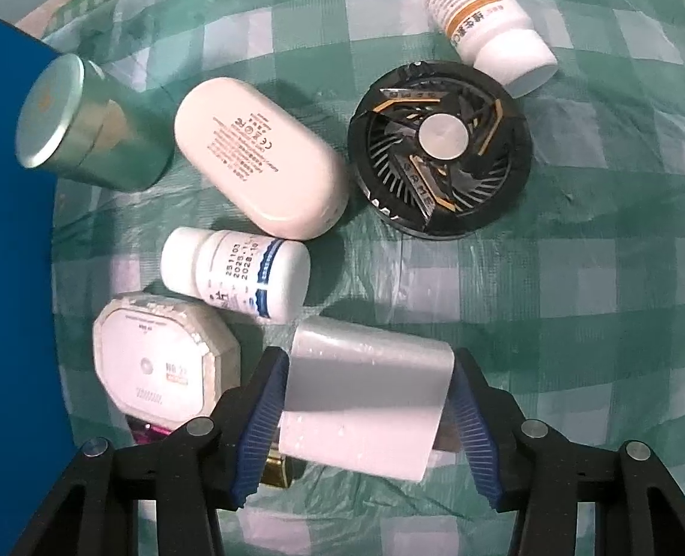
1. Does the gap between the lens and the spot at pixel 624,385 exceed 20 cm?
No
2. Does the gap between the lens and the spot at pixel 288,93 exceed 10 cm?
Yes
3. Does the gap between the lens and the spot at pixel 477,320 exceed 30 cm?
No
4. Does the gap between the lens and the spot at pixel 121,230 exceed 20 cm?
No
